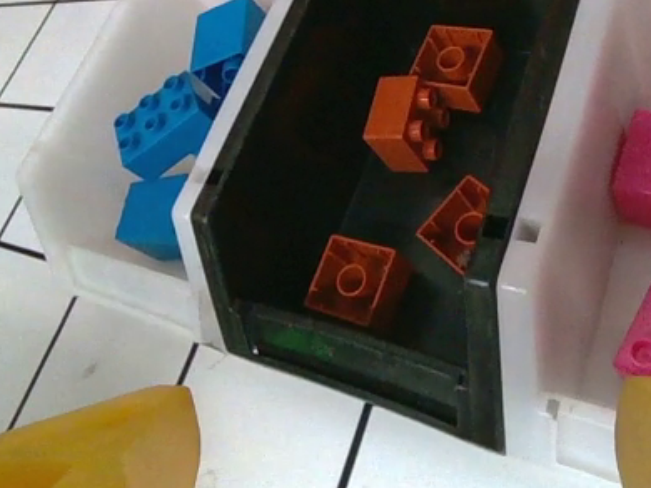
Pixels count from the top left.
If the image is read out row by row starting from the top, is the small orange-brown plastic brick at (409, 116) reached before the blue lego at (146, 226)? yes
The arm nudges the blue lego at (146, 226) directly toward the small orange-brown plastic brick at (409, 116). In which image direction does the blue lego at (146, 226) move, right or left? right
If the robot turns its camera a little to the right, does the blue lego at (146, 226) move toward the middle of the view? no
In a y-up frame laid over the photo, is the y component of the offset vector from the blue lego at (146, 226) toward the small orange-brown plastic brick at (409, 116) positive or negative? positive
